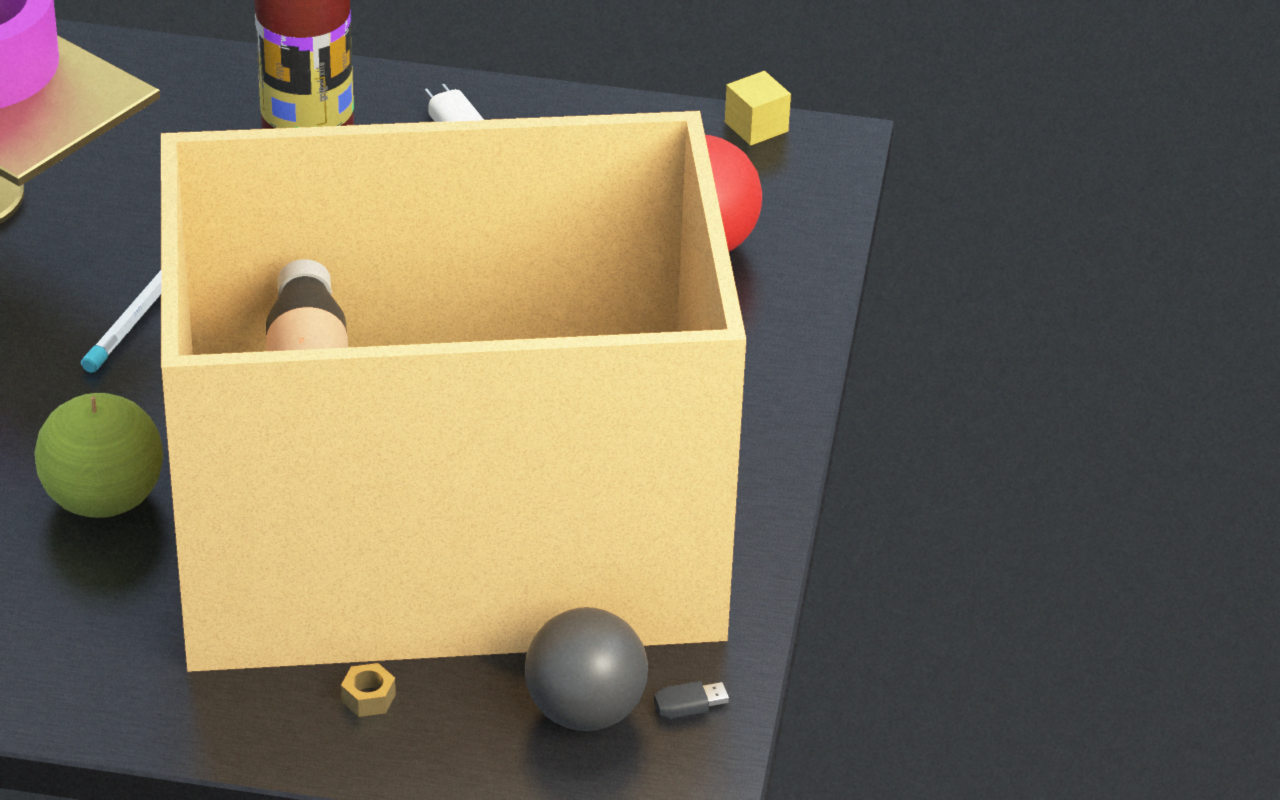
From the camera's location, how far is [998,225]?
3.53 m

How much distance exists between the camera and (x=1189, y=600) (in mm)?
3114

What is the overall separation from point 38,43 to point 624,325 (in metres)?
0.40

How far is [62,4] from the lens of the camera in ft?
12.42

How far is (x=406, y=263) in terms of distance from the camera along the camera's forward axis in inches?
76.81

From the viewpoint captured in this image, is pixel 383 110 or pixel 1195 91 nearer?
pixel 383 110

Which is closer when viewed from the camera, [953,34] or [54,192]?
[54,192]

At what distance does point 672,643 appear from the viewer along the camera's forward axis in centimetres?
190.4

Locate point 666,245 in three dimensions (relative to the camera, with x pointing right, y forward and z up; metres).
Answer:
(0.015, 1.963, 0.089)

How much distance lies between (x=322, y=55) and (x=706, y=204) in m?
0.40

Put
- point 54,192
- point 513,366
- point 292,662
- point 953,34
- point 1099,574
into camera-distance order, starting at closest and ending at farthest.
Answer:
point 513,366
point 292,662
point 54,192
point 1099,574
point 953,34

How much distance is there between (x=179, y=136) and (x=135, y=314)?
0.24m

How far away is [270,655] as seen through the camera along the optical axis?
187.6 cm

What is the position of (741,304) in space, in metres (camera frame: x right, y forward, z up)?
(0.064, 2.132, 0.060)

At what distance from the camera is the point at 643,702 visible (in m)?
1.87

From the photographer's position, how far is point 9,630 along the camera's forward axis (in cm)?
189.8

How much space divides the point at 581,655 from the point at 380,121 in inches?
22.72
